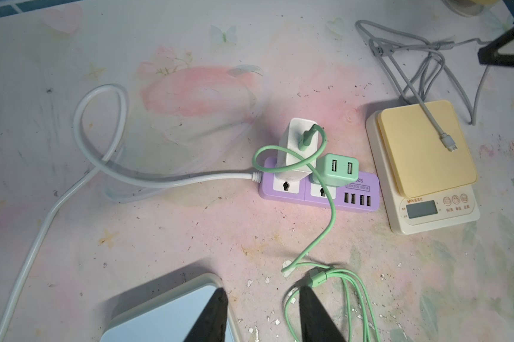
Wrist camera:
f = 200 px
Q: If you crop this photo from the top edge downward, is the white adapter at (299, 125) the last of the two to be cut away, compared with the purple power strip at (361, 193)?
A: No.
Q: If the camera were level and pointing due north, would the green USB plug at (337, 168) be toward the east or west?
A: East.
